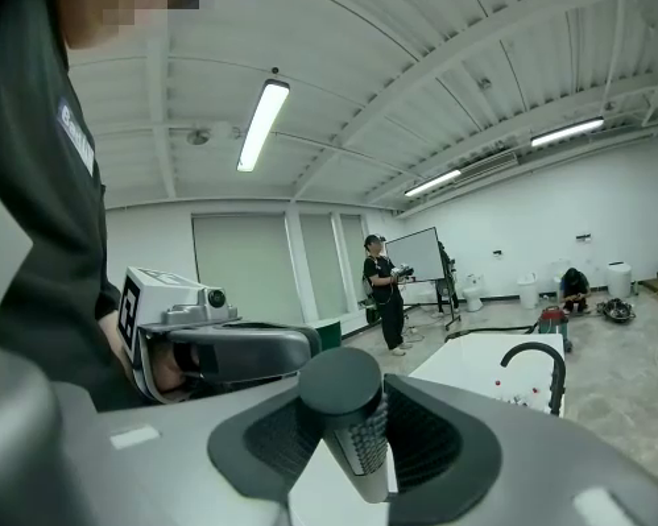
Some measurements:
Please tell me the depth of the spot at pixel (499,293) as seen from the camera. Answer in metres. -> 3.476 metres from the camera.
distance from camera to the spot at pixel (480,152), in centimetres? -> 276.8 centimetres.
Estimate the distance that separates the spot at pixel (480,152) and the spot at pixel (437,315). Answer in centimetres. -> ~342.3 centimetres
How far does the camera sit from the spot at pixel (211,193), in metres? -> About 2.841 metres from the camera.
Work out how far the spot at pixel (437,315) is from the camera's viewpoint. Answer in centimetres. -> Close to 384.3 centimetres.
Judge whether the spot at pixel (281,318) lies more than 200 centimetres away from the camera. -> Yes.
